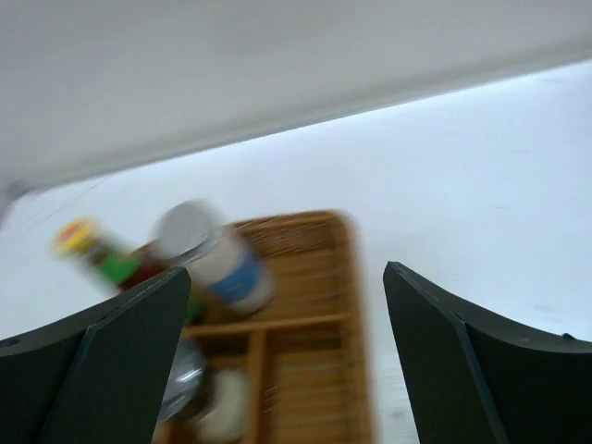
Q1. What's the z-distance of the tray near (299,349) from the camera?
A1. About 14.9 inches

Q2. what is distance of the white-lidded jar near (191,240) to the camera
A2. About 12.1 inches

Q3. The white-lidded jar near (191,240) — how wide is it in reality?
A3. About 2.6 inches

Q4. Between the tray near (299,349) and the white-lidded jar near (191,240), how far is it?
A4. About 6.5 inches

